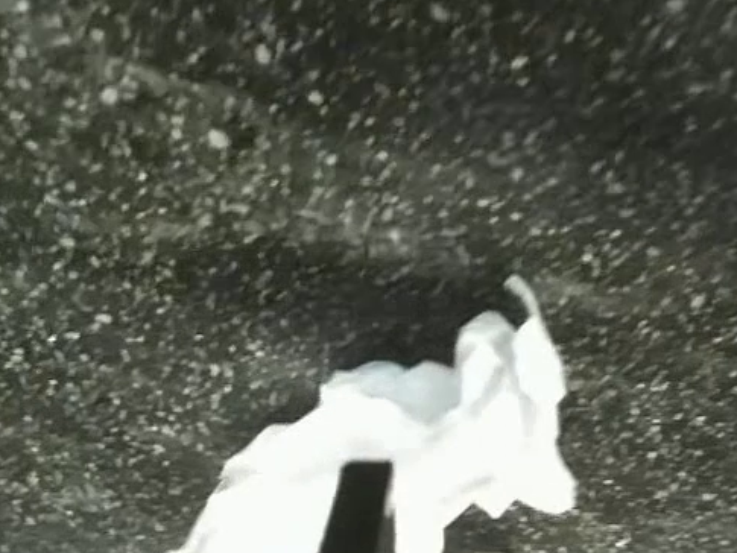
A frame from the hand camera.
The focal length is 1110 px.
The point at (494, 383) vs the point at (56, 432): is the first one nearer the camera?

Yes.

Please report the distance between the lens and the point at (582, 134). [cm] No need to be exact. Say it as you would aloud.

Twenty-four centimetres.

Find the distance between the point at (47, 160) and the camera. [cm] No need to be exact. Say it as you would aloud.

Twenty-seven centimetres.

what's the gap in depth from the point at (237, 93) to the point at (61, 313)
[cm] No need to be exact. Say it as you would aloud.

Six centimetres.

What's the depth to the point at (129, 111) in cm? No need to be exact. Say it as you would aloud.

Twenty-six centimetres.

